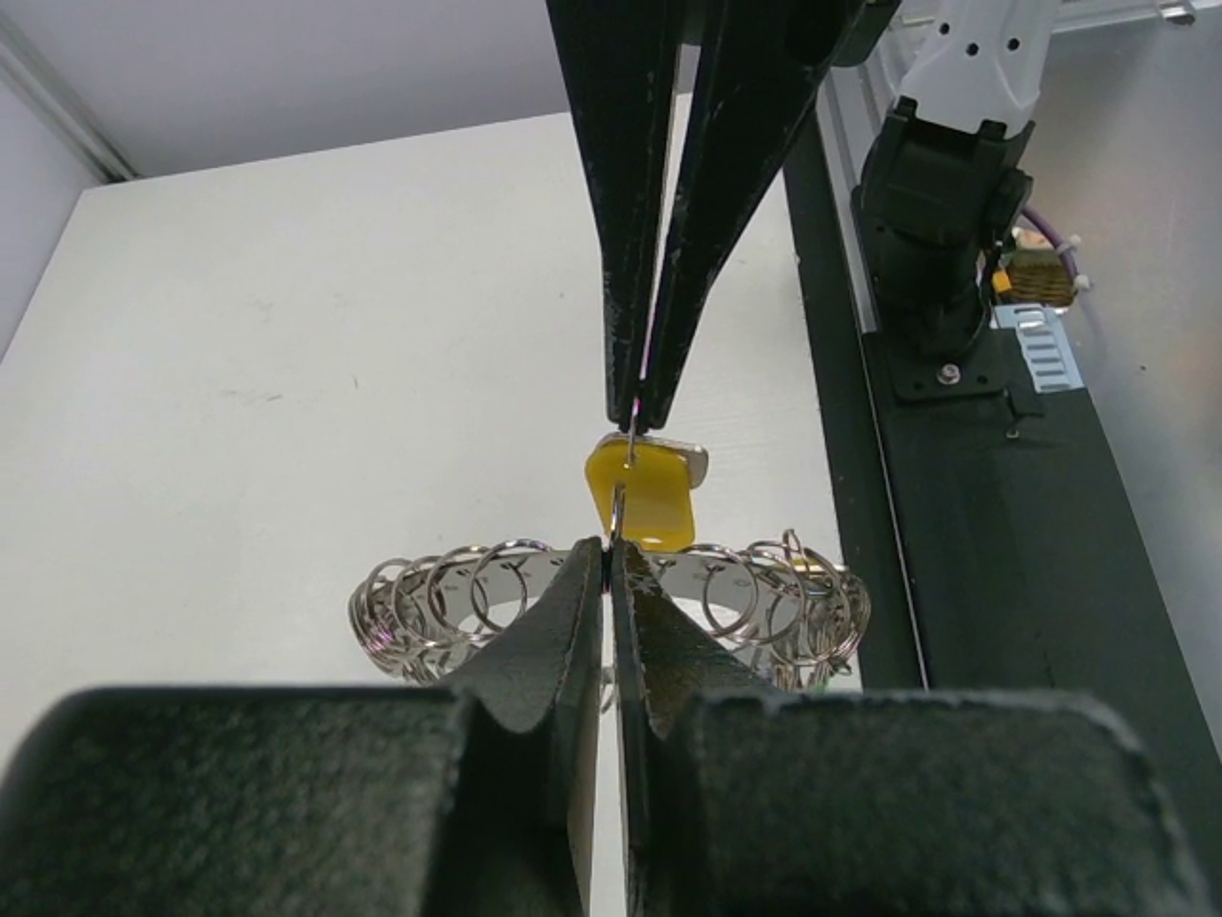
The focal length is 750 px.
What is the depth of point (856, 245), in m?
0.563
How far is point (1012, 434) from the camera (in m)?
0.466
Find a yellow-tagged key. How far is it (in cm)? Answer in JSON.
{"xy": [663, 472], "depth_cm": 17.2}
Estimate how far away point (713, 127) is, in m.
0.114
